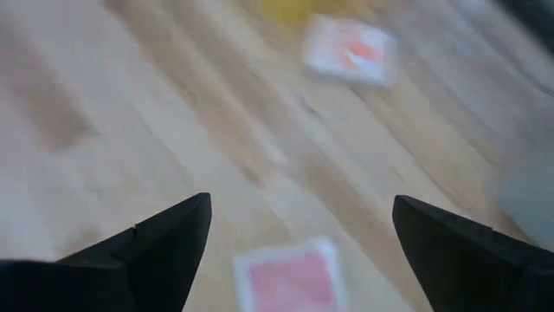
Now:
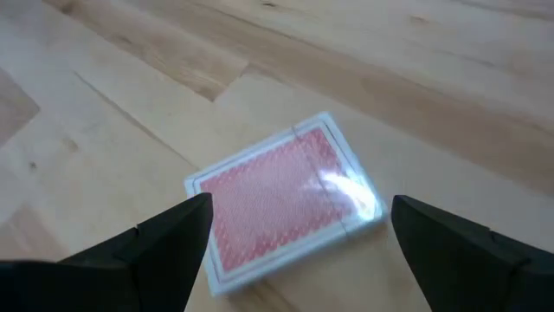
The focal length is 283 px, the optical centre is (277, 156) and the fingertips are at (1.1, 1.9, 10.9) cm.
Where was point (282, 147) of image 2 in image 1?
[303, 257]
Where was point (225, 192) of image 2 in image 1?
[265, 276]
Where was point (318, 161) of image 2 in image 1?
[319, 274]
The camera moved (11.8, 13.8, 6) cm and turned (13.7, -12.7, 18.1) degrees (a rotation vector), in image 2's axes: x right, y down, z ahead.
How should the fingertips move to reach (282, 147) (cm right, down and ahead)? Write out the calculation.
Same point in image 1: (303, 257)
Lens distortion: small
Corrected for the turn = (303, 257) rotated by (-13.7, 12.7, -18.1) degrees = (424, 324)
Disparity in y = 324 − 147 = 177 px
Pixels from centre = 324 − 156 = 168 px
Depth = (focal length × move down − pixels from centre × move ahead) / disparity = (283 × 13.8 − 168 × 6) / 177 = (3905.4 − 1008) / 177 = 2897.4 / 177 = 16.4 cm
Right of the camera = (x − centre x) × depth / focal length = (282 − 277) × 16.4 / 283 = 0.3 cm
Down from the camera = (y − centre y) × depth / focal length = (147 − 156) × 16.4 / 283 = -0.5 cm
From the fingertips = (right, down, depth) − fingertips = (0.3, -0.5, 16.4) − (1.1, 1.9, 10.9) = (-0.8, -2.4, 5.5) cm
Between the fingers? no
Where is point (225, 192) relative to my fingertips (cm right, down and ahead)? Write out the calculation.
Same point in image 1: (265, 276)
Lens distortion: small
Corrected for the turn = (265, 276) rotated by (-13.7, 12.7, -18.1) degrees = (388, 358)
Disparity in y = 358 − 192 = 166 px
Pixels from centre = 358 − 156 = 202 px
Depth = (focal length × move down − pixels from centre × move ahead) / disparity = (283 × 13.8 − 202 × 6) / 166 = (3905.4 − 1212) / 166 = 2693.4 / 166 = 16.2 cm
Right of the camera = (x − centre x) × depth / focal length = (225 − 277) × 16.2 / 283 = -3.0 cm
Down from the camera = (y − centre y) × depth / focal length = (192 − 156) × 16.2 / 283 = 2.1 cm
From the fingertips = (right, down, depth) − fingertips = (-3.0, 2.1, 16.2) − (1.1, 1.9, 10.9) = (-4.1, 0.2, 5.3) cm
Between the fingers? no
